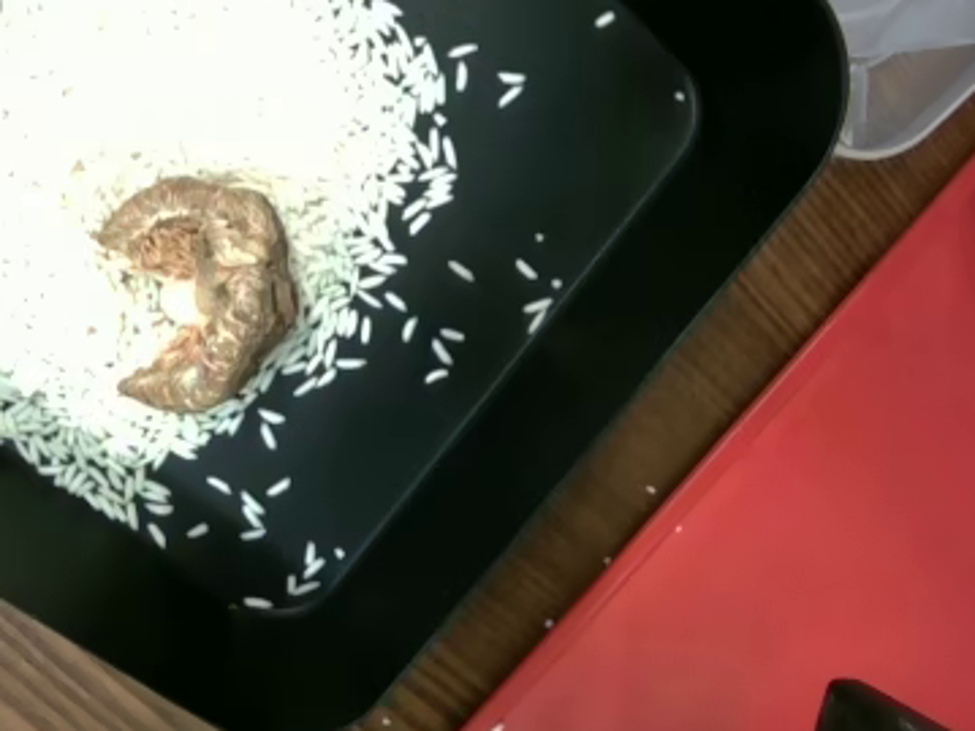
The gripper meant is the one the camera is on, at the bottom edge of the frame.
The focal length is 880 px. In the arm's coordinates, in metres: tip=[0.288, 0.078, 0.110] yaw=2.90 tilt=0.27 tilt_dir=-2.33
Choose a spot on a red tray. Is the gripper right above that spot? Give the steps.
Red tray: pixel (919, 539)
Going straight down, the gripper lands at: (318, 448)
Error right in the image ≈ 0.167 m
Error up in the image ≈ -0.031 m
Image right, in the arm's axes = (cos(yaw), sin(yaw)) = (cos(2.90), sin(2.90)) = (-0.971, 0.239)
Image up, in the arm's axes = (-sin(yaw), cos(yaw)) = (-0.239, -0.971)
Move = error right · image right + error up · image up = 0.167 · (-0.971, 0.239) + (-0.031) · (-0.239, -0.971) = (-0.155, 0.070) m
New position = tip + move = (0.288, 0.078) + (-0.155, 0.070) = (0.133, 0.148) m
Distance to move = √((-0.155)² + 0.070²) = 0.170 m
Lined up (within 0.02 m)? 0.170 ≥ 0.02, so no
